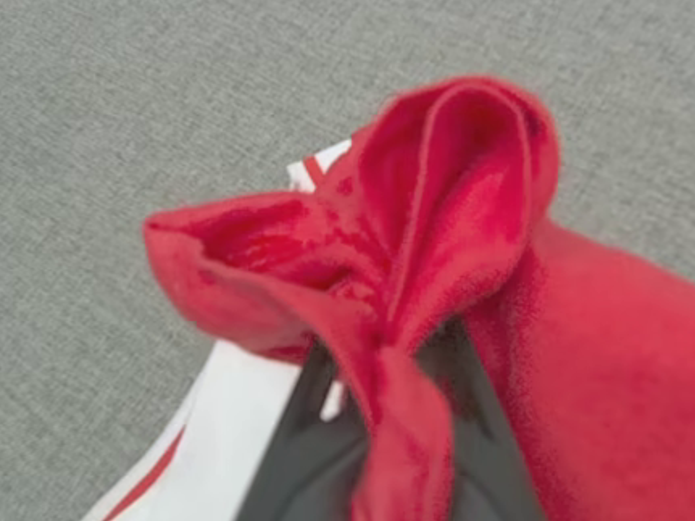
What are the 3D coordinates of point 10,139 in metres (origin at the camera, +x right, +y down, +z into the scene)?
(-0.102, -0.037, 0.247)

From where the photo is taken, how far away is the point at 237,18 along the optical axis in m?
0.246

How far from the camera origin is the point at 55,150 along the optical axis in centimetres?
23.9

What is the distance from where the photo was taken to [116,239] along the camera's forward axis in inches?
8.54

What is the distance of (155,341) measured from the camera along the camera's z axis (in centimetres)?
19.9

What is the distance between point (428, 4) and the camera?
0.230m

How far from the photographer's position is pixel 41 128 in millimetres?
245

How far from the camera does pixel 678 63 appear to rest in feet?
0.649

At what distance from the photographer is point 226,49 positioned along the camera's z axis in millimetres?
240

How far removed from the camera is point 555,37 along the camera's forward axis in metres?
0.211
